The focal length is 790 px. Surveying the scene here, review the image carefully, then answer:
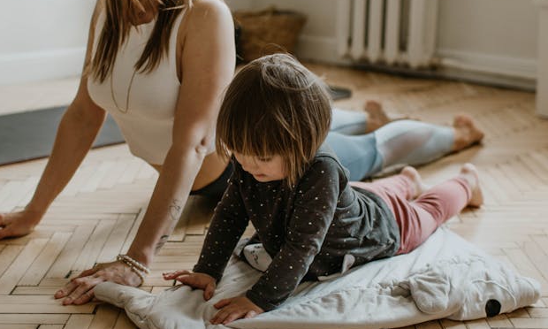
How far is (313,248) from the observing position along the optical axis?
4.87 ft

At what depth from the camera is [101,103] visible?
1.86m

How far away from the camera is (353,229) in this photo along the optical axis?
1.64 metres

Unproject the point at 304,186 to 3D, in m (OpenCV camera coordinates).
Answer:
(0.06, 0.04, 1.49)

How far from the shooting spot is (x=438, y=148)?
2655mm

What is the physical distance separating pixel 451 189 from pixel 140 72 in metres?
0.85

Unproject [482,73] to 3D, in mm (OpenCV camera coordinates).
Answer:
(1053, -459, 4031)

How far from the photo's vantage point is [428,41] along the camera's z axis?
4.04 meters

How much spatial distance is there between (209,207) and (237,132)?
828 millimetres

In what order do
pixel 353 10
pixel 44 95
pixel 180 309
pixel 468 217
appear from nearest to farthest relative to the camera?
pixel 180 309, pixel 468 217, pixel 44 95, pixel 353 10

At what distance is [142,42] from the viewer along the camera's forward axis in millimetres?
1772

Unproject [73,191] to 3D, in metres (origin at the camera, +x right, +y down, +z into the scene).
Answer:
(-0.59, 0.08, 2.35)

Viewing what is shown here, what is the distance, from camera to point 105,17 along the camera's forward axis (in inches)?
72.0

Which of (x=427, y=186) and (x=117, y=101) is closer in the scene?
(x=117, y=101)

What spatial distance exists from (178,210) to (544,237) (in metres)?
0.94

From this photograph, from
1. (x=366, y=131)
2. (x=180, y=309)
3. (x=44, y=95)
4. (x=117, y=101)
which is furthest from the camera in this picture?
(x=44, y=95)

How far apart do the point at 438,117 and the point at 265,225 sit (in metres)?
1.94

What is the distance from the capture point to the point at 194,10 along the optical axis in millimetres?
1723

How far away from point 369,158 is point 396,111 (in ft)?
3.66

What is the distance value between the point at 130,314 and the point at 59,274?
1.02ft

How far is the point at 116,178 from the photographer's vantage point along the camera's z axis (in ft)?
8.16

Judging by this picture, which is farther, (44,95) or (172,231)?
(44,95)

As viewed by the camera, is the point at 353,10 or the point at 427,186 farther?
the point at 353,10
